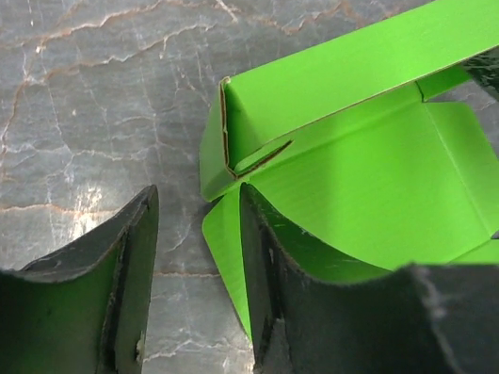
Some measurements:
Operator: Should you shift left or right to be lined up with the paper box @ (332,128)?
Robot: right
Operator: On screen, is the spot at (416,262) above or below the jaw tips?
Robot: below
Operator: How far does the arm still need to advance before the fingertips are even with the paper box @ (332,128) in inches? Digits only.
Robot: 1.8
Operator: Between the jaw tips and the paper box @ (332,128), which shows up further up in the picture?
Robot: the paper box @ (332,128)
